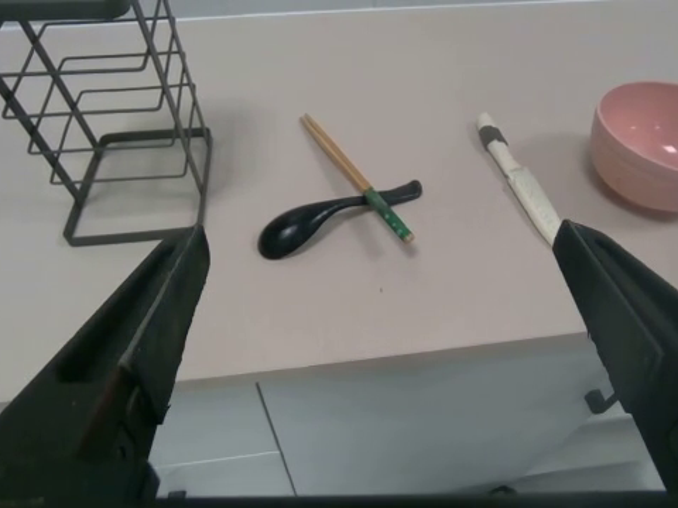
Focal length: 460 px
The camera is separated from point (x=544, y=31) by 71.2 centimetres.
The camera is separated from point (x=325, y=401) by 41.5 centimetres.
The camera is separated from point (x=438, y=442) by 59.4 centimetres.
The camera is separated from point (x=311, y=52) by 63.7 centimetres.
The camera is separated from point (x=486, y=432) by 59.1 centimetres.
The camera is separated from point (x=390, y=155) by 48.8 centimetres.
